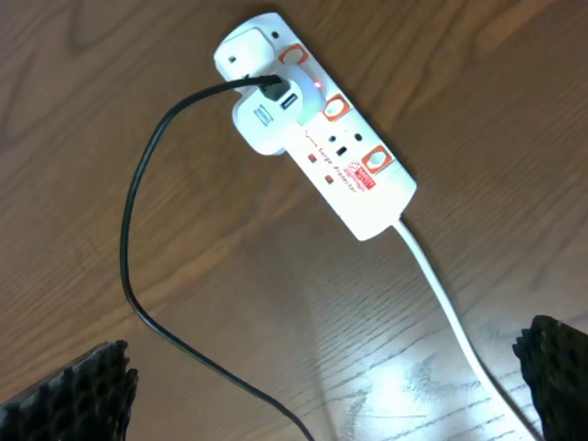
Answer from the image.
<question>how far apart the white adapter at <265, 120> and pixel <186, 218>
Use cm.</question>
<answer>14.0</answer>
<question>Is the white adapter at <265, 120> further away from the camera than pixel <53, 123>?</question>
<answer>no</answer>
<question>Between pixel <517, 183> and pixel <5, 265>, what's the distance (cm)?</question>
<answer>52.5</answer>
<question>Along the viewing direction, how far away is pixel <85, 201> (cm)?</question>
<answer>41.4</answer>
